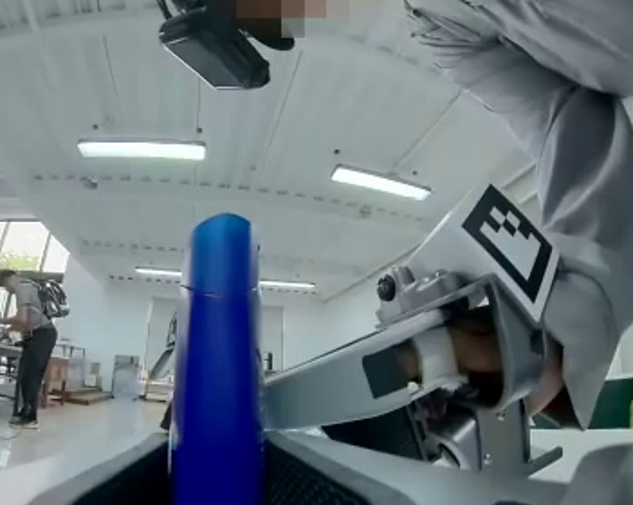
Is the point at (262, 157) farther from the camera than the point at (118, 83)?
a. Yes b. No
a.
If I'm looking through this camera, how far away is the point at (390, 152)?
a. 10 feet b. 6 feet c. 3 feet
a.
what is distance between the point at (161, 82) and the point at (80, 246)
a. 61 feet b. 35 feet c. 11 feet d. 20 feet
c.
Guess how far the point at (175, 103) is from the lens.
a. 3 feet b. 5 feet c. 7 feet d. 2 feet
c.
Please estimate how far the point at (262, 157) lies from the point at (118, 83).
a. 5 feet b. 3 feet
a.
